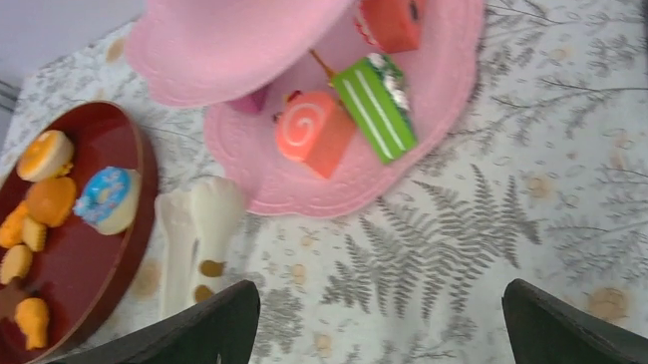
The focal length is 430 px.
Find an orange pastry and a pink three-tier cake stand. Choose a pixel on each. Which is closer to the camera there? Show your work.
Orange pastry: pixel (51, 194), depth ≈ 48.9 cm
Pink three-tier cake stand: pixel (218, 45), depth ≈ 27.8 cm
Comparison: 27.8 < 48.9
Closer to the camera: pink three-tier cake stand
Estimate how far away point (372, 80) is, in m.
0.296
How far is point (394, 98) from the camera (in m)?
0.299
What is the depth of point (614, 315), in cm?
23.1
